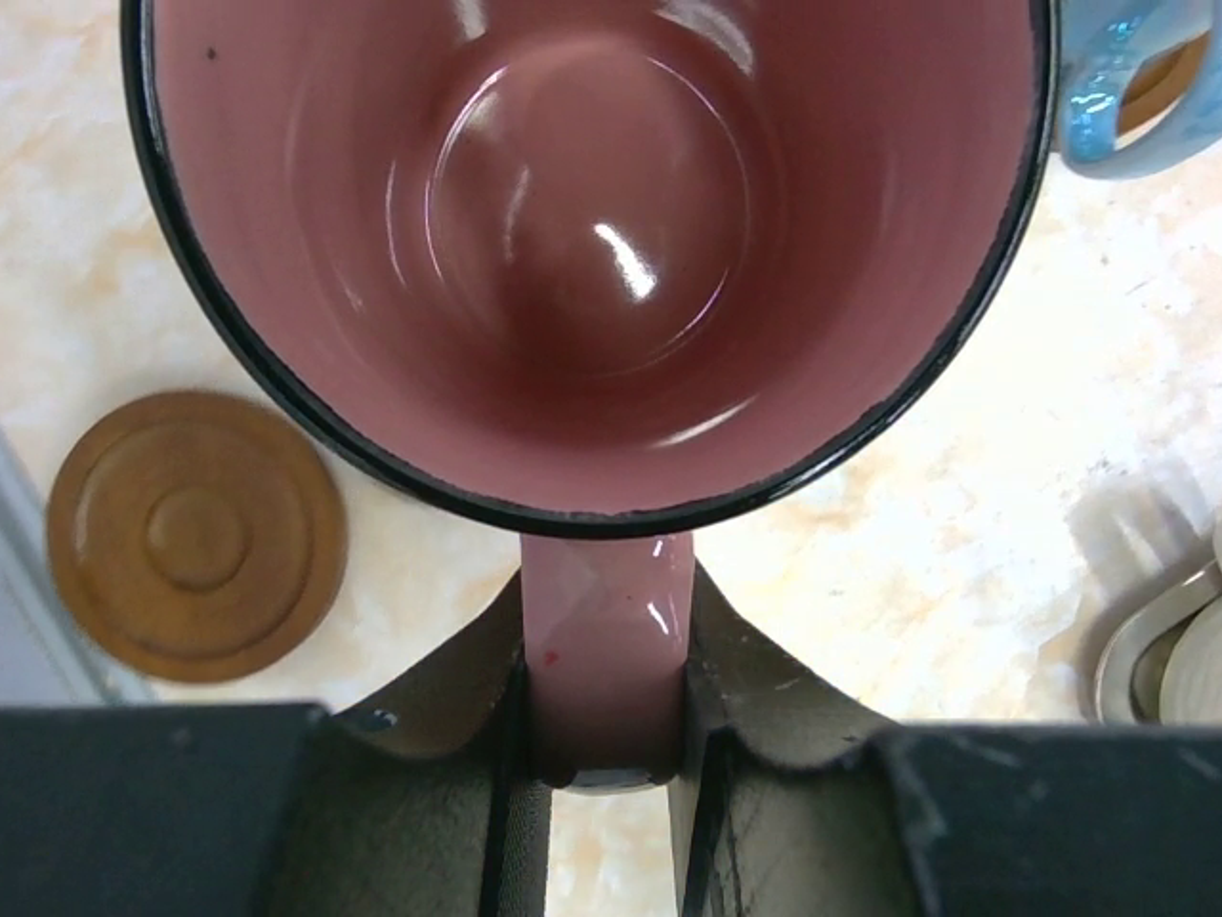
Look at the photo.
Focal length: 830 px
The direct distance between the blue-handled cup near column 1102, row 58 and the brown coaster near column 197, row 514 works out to thirty-five centimetres.
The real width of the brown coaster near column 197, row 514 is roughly eleven centimetres.
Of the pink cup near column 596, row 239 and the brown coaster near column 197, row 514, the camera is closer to the pink cup.
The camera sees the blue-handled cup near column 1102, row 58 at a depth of twenty-six centimetres.
